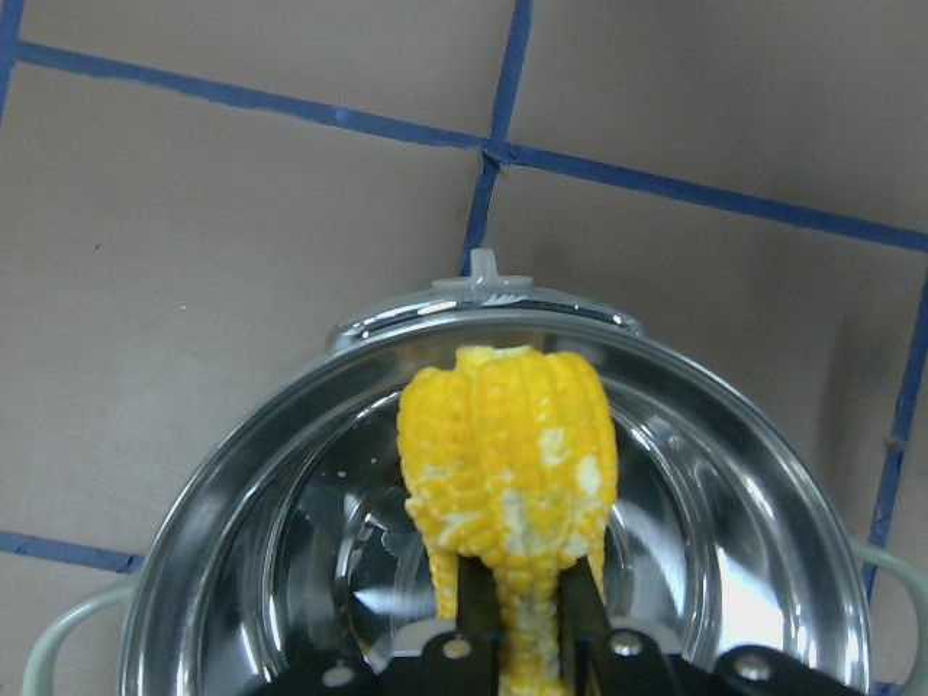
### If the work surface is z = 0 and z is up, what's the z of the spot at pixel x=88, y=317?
0.0 centimeters

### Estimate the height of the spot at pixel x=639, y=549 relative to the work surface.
5.9 centimeters

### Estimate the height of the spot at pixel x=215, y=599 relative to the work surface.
11.3 centimeters

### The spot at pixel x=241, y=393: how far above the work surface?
0.0 centimeters

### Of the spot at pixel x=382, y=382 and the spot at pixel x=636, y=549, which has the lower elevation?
The spot at pixel x=636, y=549

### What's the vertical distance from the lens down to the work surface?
34.1 centimeters

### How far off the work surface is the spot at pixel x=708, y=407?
14.3 centimeters

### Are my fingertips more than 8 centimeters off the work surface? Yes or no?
Yes

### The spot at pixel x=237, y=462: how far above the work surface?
13.0 centimeters

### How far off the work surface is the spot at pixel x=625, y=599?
5.0 centimeters

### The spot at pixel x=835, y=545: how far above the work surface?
12.7 centimeters

